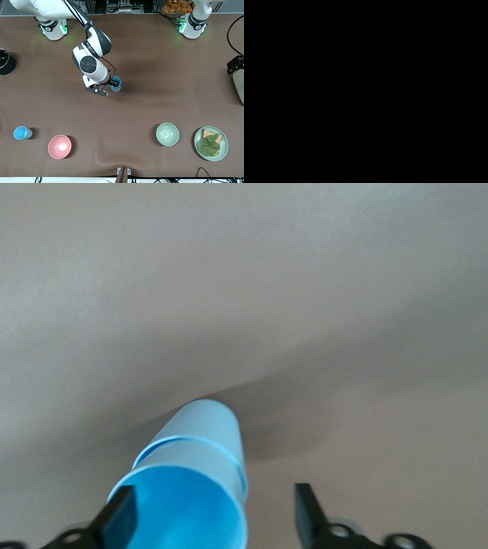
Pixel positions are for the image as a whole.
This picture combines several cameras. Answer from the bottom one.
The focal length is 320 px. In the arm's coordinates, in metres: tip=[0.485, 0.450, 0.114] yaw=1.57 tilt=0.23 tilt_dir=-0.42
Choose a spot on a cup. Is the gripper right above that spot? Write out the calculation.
Cup: pixel (189, 514)
Where the gripper would land: (231, 426)
Offset right in the image ~ -0.021 m
Offset up in the image ~ -0.032 m
Image right, in the arm's axes = (cos(yaw), sin(yaw)) = (cos(1.57), sin(1.57)) = (0.001, 1.000)
Image up, in the arm's axes = (-sin(yaw), cos(yaw)) = (-1.000, 0.001)
Move = offset right * image right + offset up * image up = -0.021 * (0.001, 1.000) + (-0.032) * (-1.000, 0.001) = (0.032, -0.021) m
Target = tip + move = (0.485, 0.450) + (0.032, -0.021) = (0.517, 0.429) m
Distance to move = sqrt(0.032**2 + (-0.021)**2) = 0.038 m
Lined up (within 0.02 m)? 0.038 >= 0.02, so no
